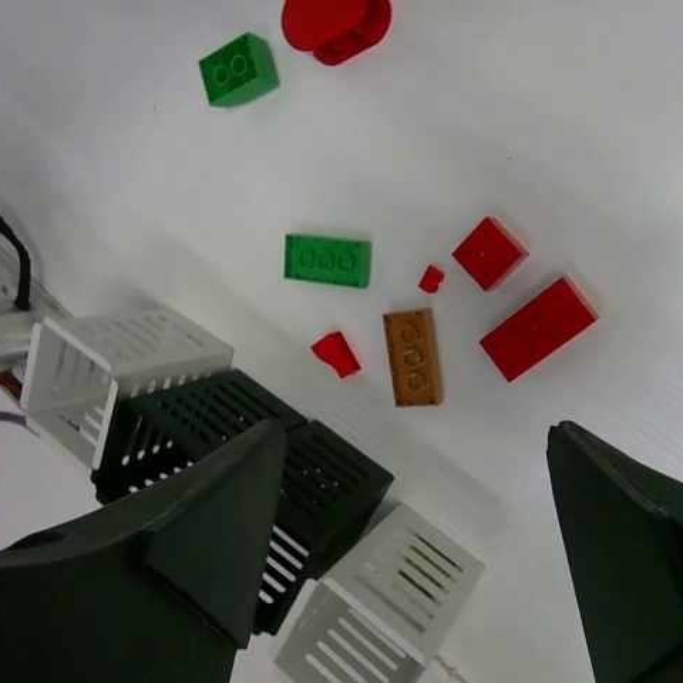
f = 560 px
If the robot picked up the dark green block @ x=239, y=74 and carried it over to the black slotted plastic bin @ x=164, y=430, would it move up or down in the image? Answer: down
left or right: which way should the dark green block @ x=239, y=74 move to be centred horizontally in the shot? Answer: right
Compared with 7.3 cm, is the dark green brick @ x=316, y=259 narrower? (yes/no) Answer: yes
